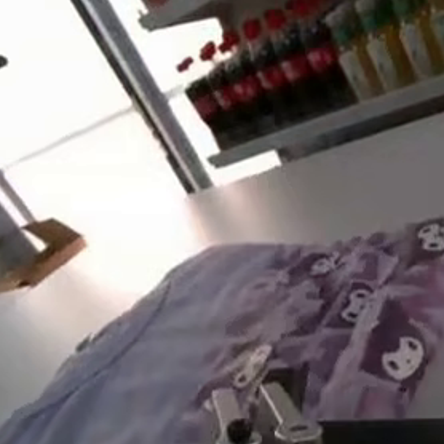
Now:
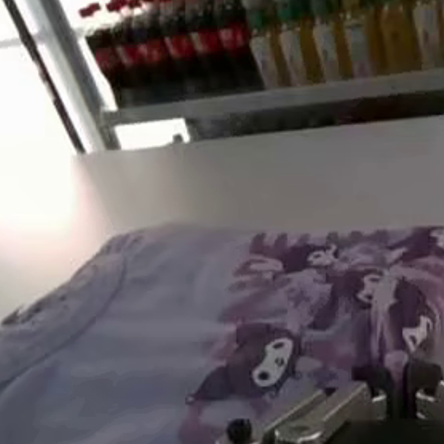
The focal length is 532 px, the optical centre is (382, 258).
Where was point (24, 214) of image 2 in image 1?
[186, 246]
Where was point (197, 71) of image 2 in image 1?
[290, 98]
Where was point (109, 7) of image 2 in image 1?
[202, 57]
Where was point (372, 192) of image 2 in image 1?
out of view
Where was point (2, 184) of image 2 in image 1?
[153, 226]
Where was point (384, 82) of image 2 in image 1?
out of view
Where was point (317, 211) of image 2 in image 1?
out of view
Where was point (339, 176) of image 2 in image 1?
out of view
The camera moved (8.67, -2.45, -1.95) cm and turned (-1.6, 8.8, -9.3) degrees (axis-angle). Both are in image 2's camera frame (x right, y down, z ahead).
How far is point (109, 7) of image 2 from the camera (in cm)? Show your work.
Same point in image 1: (202, 57)
Lens distortion: small
Without the rotation = (202, 57) rotated by (1.6, -8.8, 9.3) degrees = (143, -9)
Parallax in x = 143 - 109 = 34 px
Pixels from centre = 143 - 382 = -239 px
Depth = (focal length · move right - pixels from centre · move ahead) / parallax = (532 · 8.67 - (-239) · (-1.95)) / 34 = (4612.44 - 466.05) / 34 = 4146.39 / 34 = 122.0 cm
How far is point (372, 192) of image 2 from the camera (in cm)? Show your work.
Same point in image 1: out of view, so can't triangulate
Depth ≈ 44.6 cm
